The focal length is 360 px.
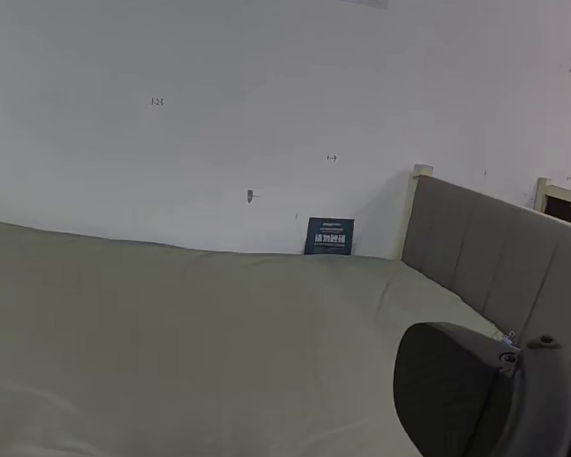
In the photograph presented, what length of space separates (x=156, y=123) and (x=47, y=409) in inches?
35.54

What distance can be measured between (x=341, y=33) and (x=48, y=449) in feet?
4.366

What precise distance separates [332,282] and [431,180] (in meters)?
0.488

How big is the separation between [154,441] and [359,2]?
1350 millimetres

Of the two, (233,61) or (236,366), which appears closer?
(236,366)

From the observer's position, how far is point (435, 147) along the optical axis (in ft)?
4.403

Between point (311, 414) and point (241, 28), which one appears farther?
point (241, 28)

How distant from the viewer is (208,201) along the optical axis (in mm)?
1189

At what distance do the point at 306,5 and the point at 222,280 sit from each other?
924 millimetres

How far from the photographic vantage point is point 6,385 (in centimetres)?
41.7

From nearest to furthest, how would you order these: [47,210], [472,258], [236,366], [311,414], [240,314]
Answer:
[311,414] → [236,366] → [240,314] → [472,258] → [47,210]

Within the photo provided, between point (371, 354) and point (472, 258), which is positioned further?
point (472, 258)

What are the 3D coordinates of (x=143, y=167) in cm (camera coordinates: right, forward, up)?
(-46.1, 110.0, 19.2)

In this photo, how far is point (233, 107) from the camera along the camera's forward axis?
1.112 metres

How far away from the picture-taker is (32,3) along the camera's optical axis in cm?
82.3

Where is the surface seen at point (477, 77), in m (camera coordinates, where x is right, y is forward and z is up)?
(0.834, 1.310, 0.563)

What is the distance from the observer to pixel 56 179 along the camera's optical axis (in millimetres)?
1038

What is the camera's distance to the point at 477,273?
0.912 metres

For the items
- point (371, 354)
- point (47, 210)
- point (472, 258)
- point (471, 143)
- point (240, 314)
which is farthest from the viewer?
point (471, 143)

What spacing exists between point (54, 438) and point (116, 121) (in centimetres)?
95.4

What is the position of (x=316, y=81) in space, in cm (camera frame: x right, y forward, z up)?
(11.8, 115.3, 48.4)

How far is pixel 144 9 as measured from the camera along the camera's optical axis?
36.93 inches

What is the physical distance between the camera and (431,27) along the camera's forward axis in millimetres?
1198
